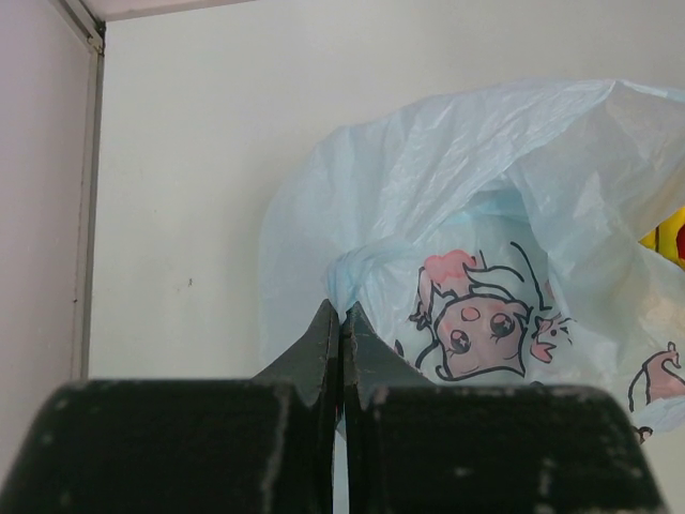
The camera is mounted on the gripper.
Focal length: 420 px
Q1. i need the depth for the bag @ (482,205)
Roughly is fine. Answer in a sentence.
A1. The range from the camera to the bag @ (482,205) is 39 cm.

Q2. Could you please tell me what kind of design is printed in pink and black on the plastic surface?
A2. A cartoon animal character

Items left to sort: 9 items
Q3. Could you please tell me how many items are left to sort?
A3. There are 9 items left to sort.

Q4. Looking at this photo, what's the depth of the point at (182,428)? Roughly is fine. Answer in a sentence.
A4. Seen from the camera, the point at (182,428) lies at a depth of 3 cm.

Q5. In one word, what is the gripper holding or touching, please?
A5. Bag

Q6. Can you measure the bag @ (482,205) to the point at (456,333)? Roughly is fine. Tell me briefly.
A6. Straight-line distance, the bag @ (482,205) to the point at (456,333): 12 cm.

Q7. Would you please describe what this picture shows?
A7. A dark gripper is pinching a pale blue plastic bag with a cartoon print above a plain whitish surface, with a bit of something yellow and red at the right edge.

